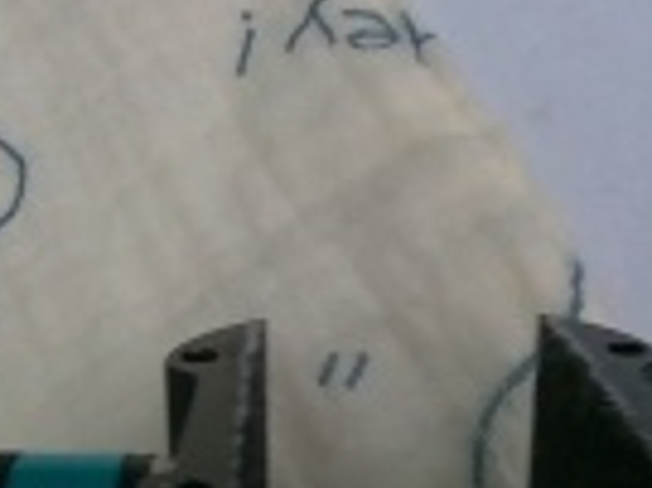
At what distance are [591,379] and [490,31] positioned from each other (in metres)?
0.071

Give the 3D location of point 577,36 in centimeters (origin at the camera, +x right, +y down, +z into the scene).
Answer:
(3.3, -2.7, 14.2)

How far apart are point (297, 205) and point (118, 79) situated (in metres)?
0.030

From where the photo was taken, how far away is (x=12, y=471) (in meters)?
0.077

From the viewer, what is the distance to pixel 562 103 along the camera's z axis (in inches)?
5.38

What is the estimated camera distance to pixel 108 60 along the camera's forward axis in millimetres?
130

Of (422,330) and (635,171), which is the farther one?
(635,171)

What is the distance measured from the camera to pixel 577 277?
0.120m

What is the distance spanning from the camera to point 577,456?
0.084m

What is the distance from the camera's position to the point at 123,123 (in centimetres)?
12.3

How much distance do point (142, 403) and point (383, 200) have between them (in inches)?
1.29

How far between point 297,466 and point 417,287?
2.2 cm

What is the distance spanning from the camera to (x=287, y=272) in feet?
0.356

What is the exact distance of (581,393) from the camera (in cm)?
8.4

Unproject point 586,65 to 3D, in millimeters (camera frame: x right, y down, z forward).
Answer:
(33, -22, 140)

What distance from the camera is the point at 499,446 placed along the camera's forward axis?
9.7 centimetres

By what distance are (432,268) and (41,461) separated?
1.75 inches

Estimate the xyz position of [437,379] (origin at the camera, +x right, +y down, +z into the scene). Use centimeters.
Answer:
(1.1, 1.3, 10.0)

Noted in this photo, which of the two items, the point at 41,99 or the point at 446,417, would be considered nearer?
the point at 446,417
